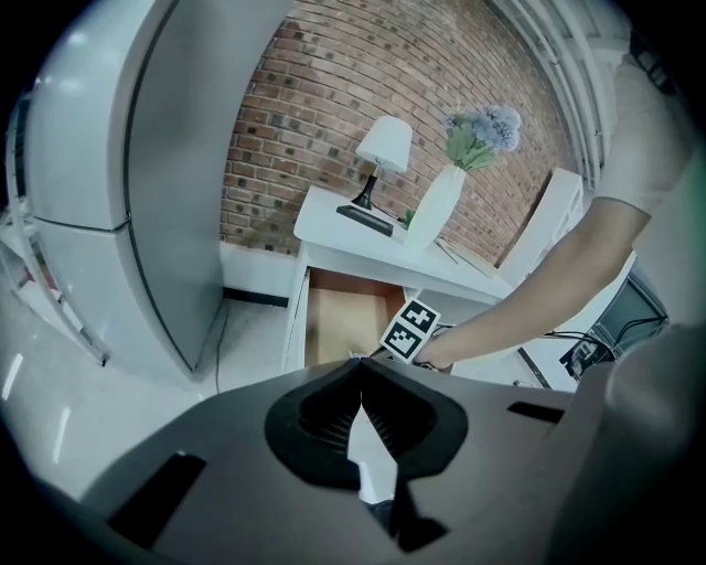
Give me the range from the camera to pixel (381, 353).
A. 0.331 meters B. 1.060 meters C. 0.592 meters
A
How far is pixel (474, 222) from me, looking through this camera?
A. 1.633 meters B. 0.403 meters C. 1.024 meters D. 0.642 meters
C
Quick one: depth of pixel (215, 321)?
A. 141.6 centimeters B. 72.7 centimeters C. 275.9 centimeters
B
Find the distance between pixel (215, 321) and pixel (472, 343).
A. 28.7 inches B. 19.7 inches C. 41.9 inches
C
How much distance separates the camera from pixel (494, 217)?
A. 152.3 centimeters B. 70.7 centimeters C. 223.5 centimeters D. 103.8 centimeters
D
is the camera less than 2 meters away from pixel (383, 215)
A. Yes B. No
A
